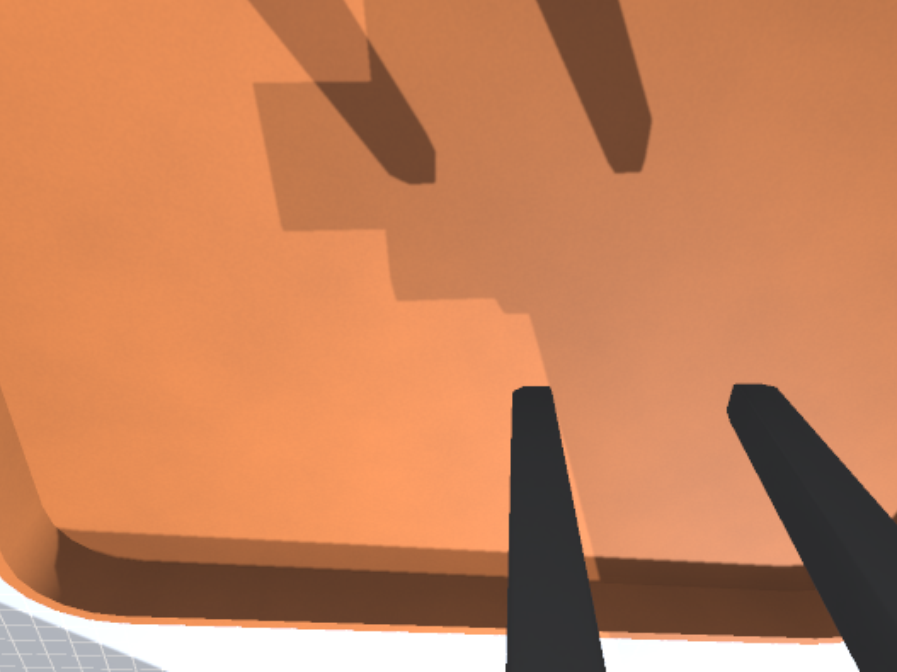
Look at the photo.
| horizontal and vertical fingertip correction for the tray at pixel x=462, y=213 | Left by 0.031 m, then up by 0.025 m. |
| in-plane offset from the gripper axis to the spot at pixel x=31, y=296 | Left by 0.114 m, then up by 0.009 m. |
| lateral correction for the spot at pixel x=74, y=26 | Left. |
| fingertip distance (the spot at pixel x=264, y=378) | 0.079 m. |
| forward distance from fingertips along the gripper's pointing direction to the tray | 0.024 m. |
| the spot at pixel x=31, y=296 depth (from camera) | 0.109 m. |
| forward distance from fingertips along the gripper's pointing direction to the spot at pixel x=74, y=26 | 0.021 m. |
